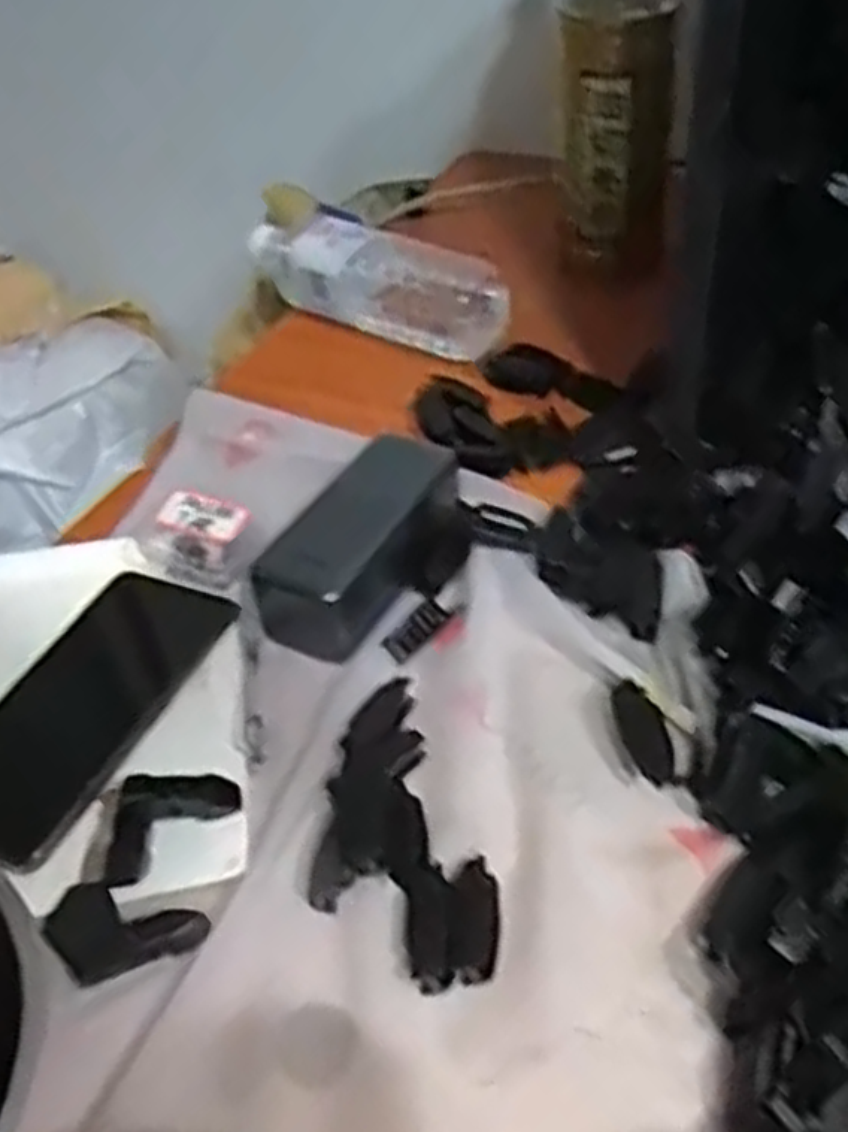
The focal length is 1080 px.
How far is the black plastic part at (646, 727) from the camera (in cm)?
49.6
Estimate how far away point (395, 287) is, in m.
0.742
